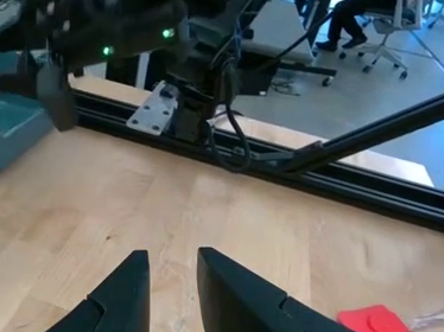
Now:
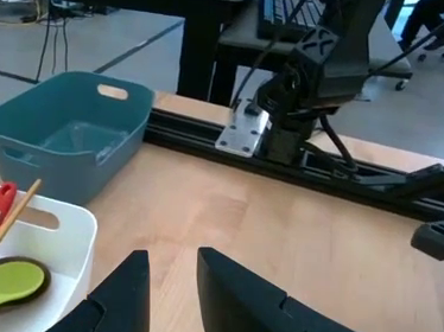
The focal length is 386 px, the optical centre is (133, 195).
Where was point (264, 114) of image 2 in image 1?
[175, 95]
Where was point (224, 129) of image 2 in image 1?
[138, 109]
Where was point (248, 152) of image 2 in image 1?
[158, 130]
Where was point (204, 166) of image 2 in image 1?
[116, 144]
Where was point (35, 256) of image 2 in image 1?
out of view
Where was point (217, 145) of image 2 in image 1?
[129, 123]
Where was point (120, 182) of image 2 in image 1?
[31, 157]
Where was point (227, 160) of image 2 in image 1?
[138, 138]
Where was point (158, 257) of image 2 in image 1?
[61, 226]
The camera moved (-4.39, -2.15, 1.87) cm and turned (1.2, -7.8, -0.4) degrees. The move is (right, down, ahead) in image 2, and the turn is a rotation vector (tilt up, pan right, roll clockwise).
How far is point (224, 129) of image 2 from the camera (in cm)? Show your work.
Match in image 1: (138, 109)
Lens distortion: small
Corrected for the turn = (138, 109) rotated by (-1.2, 7.8, 0.4) degrees = (191, 117)
Shift in x = 191 − 224 = -33 px
Pixels from centre = 191 − 133 = 58 px
Depth = (focal length × move right − pixels from centre × move ahead) / shift = (386 × (-4.39) − 58 × 1.87) / (-33) = (-1694.54 − 108.46) / (-33) = -1803 / (-33) = 54.6 cm
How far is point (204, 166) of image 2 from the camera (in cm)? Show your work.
Match in image 1: (116, 144)
Lens distortion: small
Corrected for the turn = (116, 144) rotated by (-1.2, 7.8, 0.4) degrees = (169, 152)
Shift in x = 169 − 204 = -35 px
Pixels from centre = 169 − 133 = 36 px
Depth = (focal length × move right − pixels from centre × move ahead) / shift = (386 × (-4.39) − 36 × 1.87) / (-35) = (-1694.54 − 67.32) / (-35) = -1761.86 / (-35) = 50.3 cm
